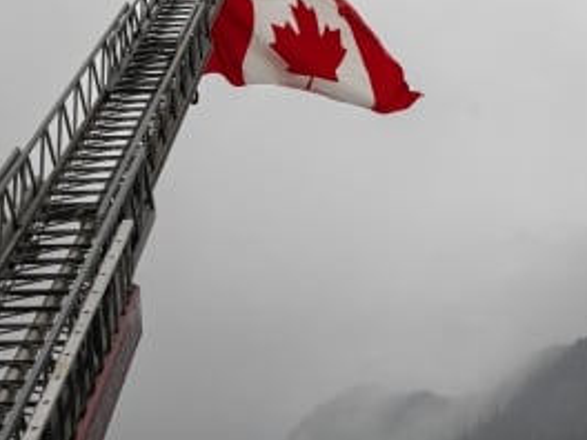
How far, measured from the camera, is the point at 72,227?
51.6 feet

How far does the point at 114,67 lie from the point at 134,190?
3.66m

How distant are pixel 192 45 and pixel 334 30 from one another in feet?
13.1

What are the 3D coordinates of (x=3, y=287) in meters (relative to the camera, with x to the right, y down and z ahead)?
(-3.26, 0.77, 14.59)

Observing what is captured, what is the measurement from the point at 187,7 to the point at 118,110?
14.2ft

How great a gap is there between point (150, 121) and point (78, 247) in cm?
304

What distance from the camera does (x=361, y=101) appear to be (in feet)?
76.9

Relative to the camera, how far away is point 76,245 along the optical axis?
15066mm

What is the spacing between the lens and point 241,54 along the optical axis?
23198 mm

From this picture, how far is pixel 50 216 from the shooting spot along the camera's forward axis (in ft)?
52.6

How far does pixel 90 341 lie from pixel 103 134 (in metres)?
5.19

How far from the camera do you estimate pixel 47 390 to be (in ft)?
38.3

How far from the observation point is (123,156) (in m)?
16.6

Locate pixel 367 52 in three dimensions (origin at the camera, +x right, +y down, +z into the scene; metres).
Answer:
(1.40, -3.12, 23.86)

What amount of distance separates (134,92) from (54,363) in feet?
23.5

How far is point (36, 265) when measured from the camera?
14.9 m

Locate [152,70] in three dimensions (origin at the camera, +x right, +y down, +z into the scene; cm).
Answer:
(-213, -228, 1978)

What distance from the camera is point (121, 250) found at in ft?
46.8
